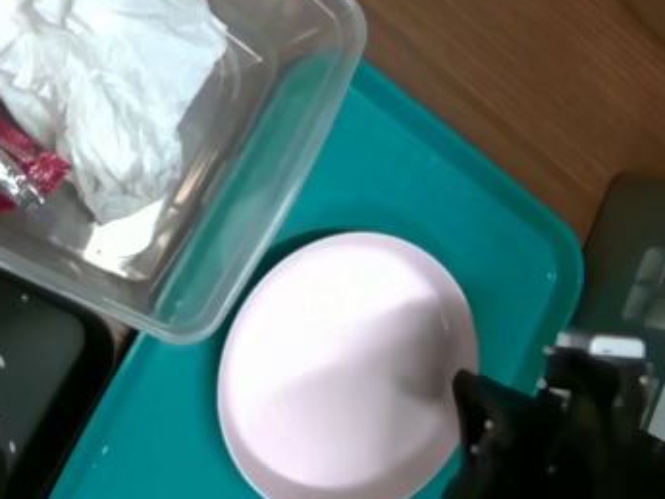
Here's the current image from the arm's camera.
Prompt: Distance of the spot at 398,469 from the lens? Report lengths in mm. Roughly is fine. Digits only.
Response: 456

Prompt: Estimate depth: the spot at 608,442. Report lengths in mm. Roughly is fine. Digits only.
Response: 328

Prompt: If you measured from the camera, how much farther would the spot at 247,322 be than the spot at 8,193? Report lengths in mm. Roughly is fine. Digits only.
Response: 89

